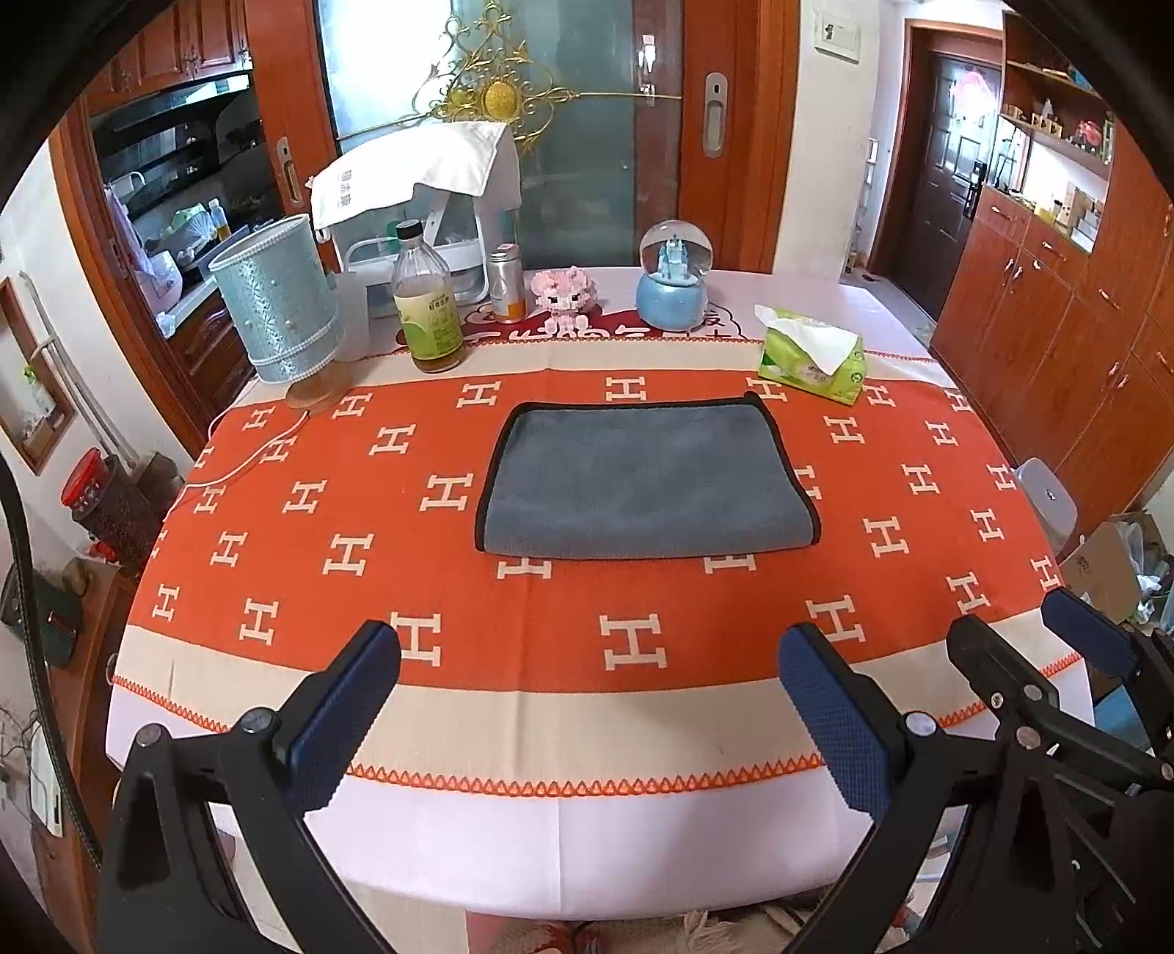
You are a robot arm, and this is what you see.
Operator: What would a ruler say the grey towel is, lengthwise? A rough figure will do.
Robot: approx. 294 mm
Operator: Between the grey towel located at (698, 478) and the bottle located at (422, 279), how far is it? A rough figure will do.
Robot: approx. 376 mm
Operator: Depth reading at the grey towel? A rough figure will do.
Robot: approx. 409 mm
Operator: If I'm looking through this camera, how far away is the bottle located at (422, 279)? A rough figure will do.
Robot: approx. 454 mm
